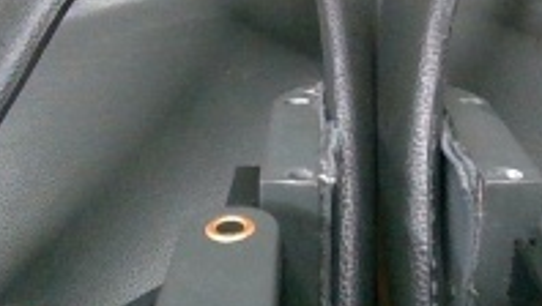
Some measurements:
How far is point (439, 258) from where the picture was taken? Relative to the camera, point (439, 258) sits at a depth of 8.6 cm.
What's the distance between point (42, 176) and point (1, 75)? In the real scene, point (42, 176) and point (1, 75) are separated by 4.8 cm, point to point.
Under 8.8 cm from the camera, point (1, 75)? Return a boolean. false
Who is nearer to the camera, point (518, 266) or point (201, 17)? Of point (201, 17) and point (518, 266), the one nearer the lens is point (518, 266).
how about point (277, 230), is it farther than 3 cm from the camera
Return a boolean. true
